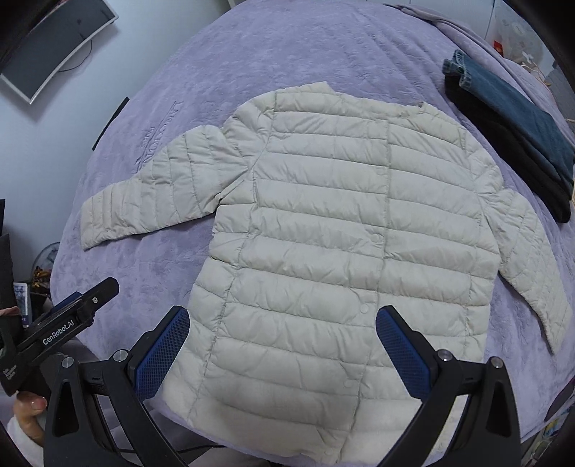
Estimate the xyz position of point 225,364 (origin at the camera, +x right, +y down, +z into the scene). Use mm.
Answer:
(-58, 123, 202)

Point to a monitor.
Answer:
(50,47)

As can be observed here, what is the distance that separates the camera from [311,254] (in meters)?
0.23

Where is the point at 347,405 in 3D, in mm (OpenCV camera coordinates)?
(71, 172, 186)

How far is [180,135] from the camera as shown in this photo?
11.19 inches

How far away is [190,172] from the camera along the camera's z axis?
276 millimetres

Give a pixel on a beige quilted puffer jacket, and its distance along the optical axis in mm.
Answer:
[323,230], 233 mm

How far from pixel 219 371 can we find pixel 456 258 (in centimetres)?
30.4

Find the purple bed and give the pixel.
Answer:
[252, 54]

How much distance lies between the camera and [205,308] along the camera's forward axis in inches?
8.71

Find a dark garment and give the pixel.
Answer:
[514,140]

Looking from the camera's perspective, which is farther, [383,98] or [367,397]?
[383,98]

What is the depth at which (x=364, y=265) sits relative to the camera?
0.23 m

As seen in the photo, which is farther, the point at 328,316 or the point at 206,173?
the point at 206,173

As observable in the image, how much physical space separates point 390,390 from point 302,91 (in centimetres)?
41.0

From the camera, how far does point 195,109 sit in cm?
34.5

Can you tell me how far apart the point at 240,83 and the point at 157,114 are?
195mm

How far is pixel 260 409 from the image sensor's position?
0.19 meters

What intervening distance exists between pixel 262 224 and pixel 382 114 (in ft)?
0.78

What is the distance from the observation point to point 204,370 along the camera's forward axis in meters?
0.20

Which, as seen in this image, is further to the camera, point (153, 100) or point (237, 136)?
point (153, 100)
